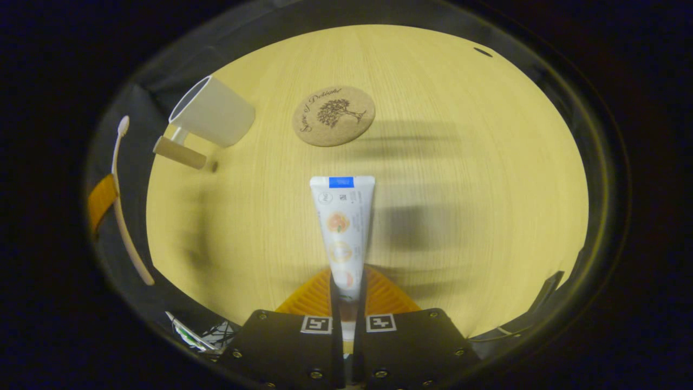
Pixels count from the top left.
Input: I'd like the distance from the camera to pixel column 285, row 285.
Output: 15.5cm.
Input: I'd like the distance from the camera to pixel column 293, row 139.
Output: 17.5cm.
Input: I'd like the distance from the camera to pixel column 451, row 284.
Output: 12.4cm.
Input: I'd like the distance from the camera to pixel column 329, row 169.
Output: 16.1cm.
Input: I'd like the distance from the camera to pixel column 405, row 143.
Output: 15.1cm.
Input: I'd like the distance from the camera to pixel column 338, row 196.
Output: 12.4cm.
